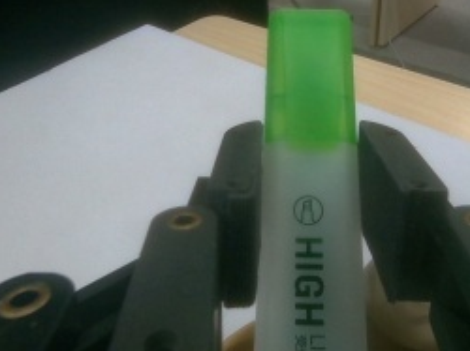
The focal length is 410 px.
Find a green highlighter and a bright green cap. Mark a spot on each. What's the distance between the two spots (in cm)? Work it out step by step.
Green highlighter: pixel (311, 306), depth ≈ 7.4 cm
Bright green cap: pixel (309, 66), depth ≈ 9.4 cm
Offset in the image plane ≈ 4.7 cm
Depth offset = 9.4 - 7.4 = 2.0 cm
Straight-line distance = √(offset in the image plane² + depth offset²) = √(4.7² + 2.0²) = 5.1 cm
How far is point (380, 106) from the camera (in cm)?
35.4
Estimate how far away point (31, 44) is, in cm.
77.0
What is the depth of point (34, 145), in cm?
30.9
